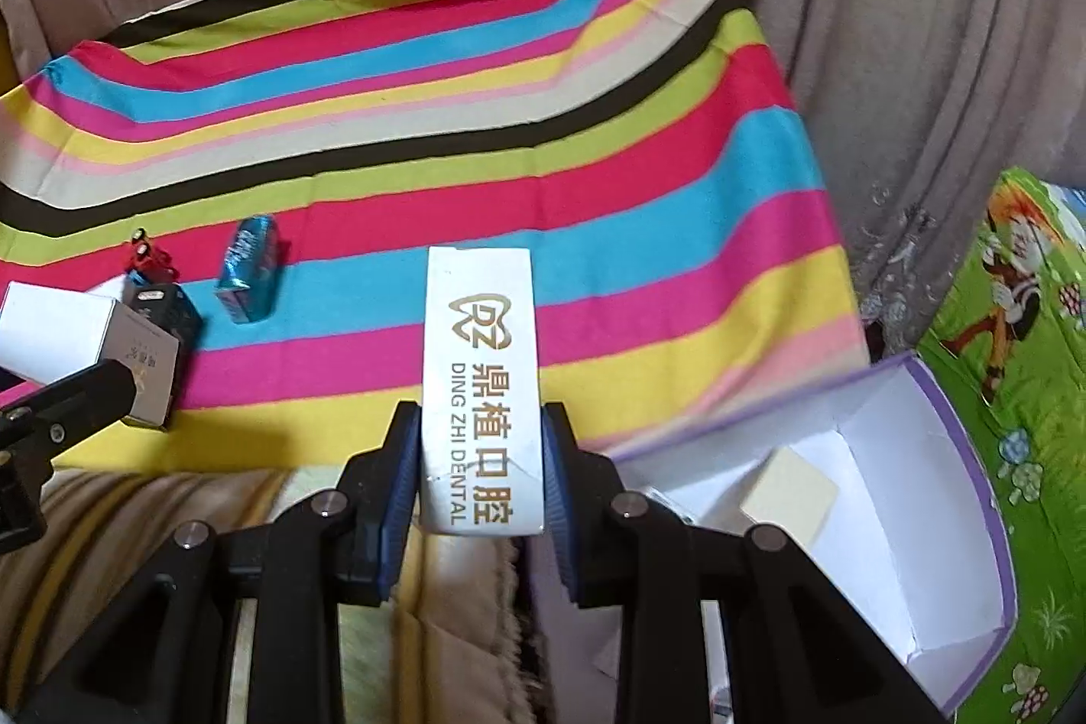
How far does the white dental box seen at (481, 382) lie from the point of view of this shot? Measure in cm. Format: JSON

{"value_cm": 11.5}

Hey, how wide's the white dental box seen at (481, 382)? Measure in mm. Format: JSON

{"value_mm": 29}

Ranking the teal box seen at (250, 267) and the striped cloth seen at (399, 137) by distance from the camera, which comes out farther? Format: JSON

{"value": "striped cloth"}

